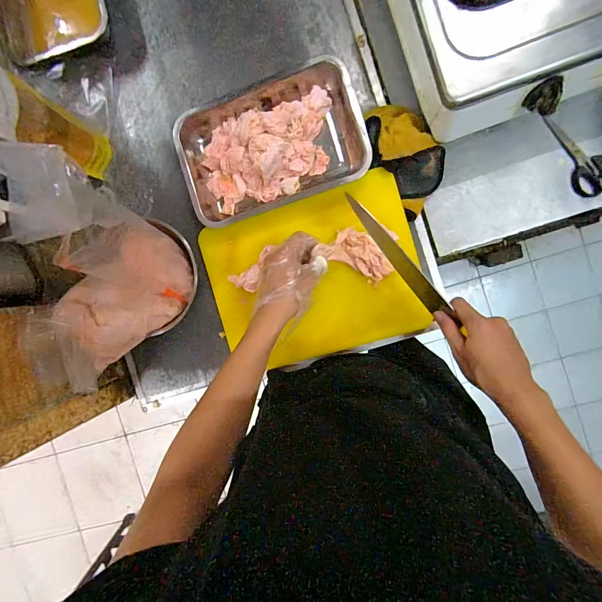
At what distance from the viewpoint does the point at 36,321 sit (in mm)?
452

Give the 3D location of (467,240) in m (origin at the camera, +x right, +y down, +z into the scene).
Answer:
(0.280, -0.102, 0.527)

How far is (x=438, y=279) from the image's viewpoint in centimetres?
53.1

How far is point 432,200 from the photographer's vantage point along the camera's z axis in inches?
20.67

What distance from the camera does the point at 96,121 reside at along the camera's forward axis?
0.597m

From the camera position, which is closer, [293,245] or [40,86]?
[293,245]

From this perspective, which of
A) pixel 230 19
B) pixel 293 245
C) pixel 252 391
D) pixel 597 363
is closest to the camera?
pixel 252 391

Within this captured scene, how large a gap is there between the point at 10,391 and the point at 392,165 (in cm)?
64.1

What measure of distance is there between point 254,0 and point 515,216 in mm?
590

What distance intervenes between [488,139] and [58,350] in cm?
74.3

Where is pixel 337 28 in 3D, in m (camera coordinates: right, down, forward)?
(0.061, -0.464, 0.535)

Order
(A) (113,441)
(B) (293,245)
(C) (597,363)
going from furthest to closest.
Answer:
1. (A) (113,441)
2. (C) (597,363)
3. (B) (293,245)

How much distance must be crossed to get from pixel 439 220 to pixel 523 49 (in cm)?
23.0

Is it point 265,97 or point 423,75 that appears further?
point 265,97

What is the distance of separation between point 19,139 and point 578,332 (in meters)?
1.756

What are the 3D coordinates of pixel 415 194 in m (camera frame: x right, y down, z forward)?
(0.190, -0.177, 0.522)

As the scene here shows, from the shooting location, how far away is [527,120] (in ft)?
1.611

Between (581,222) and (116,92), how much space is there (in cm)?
155.7

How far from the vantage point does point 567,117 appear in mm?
486

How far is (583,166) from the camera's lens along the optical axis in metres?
0.493

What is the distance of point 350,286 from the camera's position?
1.762 feet

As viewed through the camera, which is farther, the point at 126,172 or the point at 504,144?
the point at 126,172

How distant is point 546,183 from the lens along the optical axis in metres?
0.508
